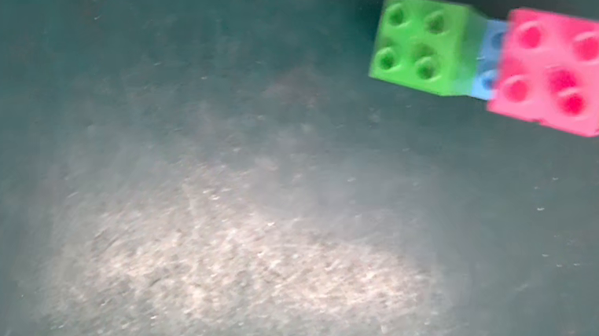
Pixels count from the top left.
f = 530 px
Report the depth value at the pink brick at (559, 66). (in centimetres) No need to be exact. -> approximately 17 cm
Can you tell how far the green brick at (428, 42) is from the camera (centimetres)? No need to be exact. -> approximately 19 cm
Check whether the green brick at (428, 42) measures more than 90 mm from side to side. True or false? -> false
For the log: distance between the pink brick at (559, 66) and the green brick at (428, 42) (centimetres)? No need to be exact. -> approximately 4 cm
